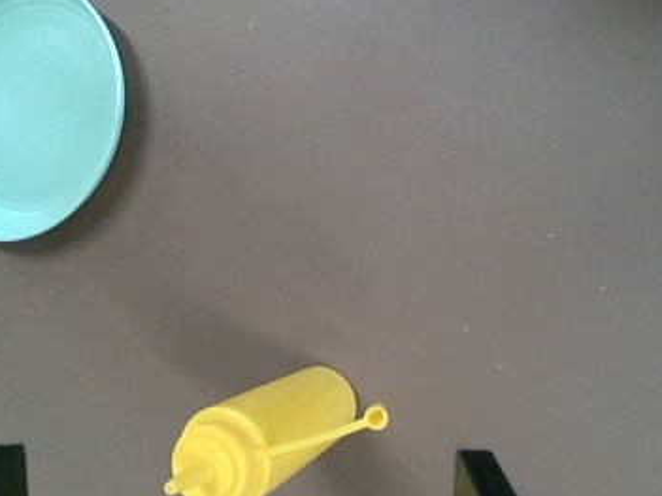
Find the depth of the mustard bottle at column 263, row 440.
0.333 m
For this image, determine the depth of the spot at pixel column 125, row 353.
0.514 m
How far does the spot at pixel column 357, row 95 lie from the point of view of this shot?
0.460 m
